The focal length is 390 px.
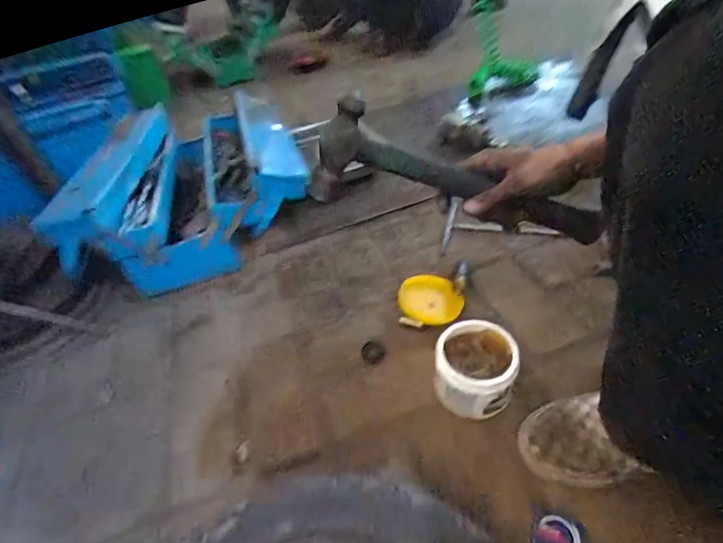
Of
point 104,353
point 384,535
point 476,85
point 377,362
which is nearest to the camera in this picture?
point 384,535

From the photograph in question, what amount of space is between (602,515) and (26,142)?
1.374m

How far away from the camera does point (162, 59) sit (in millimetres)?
1791

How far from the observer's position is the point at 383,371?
1.925 ft

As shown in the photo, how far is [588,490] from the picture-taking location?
1.425 feet

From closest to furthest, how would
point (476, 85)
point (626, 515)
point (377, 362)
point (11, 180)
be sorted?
1. point (626, 515)
2. point (377, 362)
3. point (11, 180)
4. point (476, 85)

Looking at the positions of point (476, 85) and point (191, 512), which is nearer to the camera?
point (191, 512)

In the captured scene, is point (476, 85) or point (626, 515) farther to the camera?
point (476, 85)

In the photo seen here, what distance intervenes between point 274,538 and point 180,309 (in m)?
0.499

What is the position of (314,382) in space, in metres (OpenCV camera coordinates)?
(-0.071, 0.167, 0.583)

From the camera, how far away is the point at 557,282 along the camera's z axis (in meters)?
0.673

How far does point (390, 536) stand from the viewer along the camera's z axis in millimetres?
366

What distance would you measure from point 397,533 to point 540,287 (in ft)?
1.529

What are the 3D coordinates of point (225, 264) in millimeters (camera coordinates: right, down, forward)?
(-282, -15, 804)

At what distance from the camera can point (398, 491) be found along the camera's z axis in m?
0.393

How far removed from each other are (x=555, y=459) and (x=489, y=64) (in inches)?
54.95

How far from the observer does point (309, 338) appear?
652mm

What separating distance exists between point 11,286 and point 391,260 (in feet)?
2.201

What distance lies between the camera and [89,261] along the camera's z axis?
70.1cm

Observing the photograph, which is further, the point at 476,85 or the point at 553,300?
the point at 476,85

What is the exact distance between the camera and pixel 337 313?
693 mm

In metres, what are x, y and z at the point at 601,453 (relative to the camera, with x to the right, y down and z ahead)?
(0.266, 0.201, 0.428)

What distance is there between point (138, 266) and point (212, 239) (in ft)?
0.465
